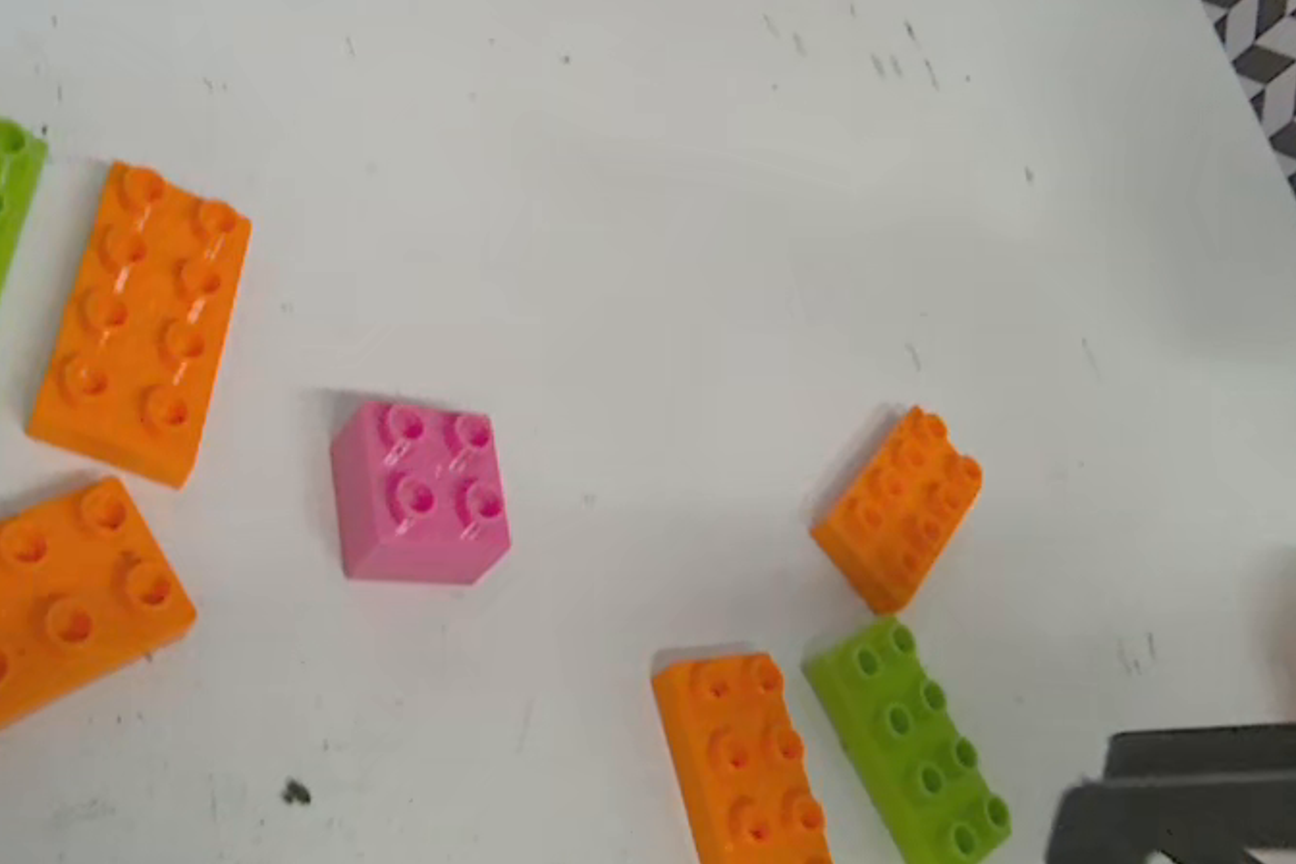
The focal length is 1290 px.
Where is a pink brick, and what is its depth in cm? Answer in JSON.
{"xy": [411, 459], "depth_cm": 27.9}
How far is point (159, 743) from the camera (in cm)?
24.7
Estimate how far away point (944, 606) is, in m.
0.378
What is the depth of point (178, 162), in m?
0.303
